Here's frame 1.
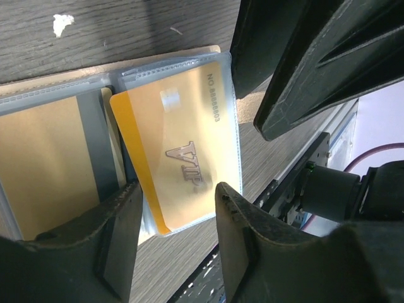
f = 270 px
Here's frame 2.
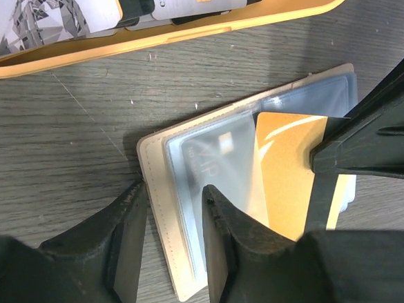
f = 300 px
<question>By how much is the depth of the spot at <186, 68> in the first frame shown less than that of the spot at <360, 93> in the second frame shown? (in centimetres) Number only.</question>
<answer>9.7</answer>
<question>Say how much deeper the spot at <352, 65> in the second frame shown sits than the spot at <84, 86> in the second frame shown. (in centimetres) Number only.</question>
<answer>8.4</answer>
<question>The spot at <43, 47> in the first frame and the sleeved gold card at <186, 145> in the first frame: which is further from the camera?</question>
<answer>sleeved gold card at <186, 145> in the first frame</answer>
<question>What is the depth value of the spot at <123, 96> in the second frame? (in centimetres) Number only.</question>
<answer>13.4</answer>
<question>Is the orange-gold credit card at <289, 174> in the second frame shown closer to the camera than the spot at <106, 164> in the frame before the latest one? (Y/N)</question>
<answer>N</answer>
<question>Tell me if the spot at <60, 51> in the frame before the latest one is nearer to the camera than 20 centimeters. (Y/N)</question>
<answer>Y</answer>
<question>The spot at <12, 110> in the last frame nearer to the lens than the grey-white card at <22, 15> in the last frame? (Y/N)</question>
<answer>N</answer>
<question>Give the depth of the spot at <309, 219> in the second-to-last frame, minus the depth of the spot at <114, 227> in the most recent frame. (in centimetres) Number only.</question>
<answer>32.1</answer>
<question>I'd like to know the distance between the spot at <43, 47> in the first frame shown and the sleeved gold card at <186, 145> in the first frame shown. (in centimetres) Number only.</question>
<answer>7.4</answer>
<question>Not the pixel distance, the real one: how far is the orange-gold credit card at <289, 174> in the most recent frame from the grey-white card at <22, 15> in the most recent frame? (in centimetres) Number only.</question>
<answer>14.6</answer>
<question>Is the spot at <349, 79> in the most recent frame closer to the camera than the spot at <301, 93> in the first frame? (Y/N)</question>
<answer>N</answer>
